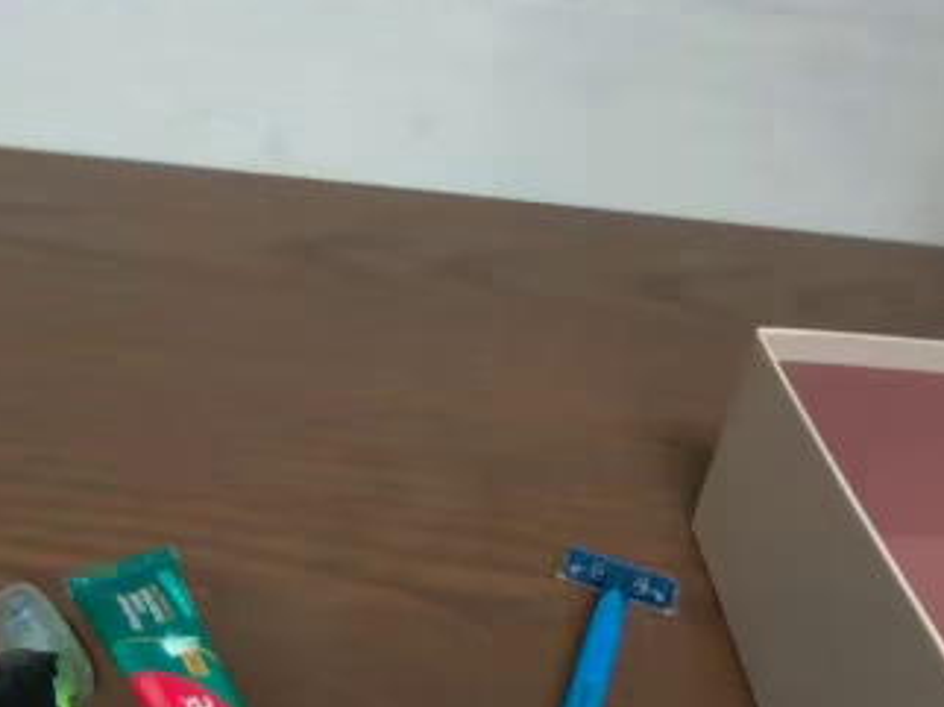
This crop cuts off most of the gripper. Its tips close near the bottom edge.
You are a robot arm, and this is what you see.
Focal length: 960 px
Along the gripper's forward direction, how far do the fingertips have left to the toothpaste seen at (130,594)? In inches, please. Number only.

6

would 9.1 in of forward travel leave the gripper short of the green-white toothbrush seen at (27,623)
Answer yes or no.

No.

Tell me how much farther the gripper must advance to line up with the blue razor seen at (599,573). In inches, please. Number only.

8

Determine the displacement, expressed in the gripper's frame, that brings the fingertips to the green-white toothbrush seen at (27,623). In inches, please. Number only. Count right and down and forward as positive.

[-5, 4, 5]

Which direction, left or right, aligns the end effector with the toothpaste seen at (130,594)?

left

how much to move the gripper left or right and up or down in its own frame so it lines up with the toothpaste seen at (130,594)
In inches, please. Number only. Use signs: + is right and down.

[-4, 5]

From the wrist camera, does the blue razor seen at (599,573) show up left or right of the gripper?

right

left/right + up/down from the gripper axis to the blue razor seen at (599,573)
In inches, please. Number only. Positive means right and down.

[1, 6]

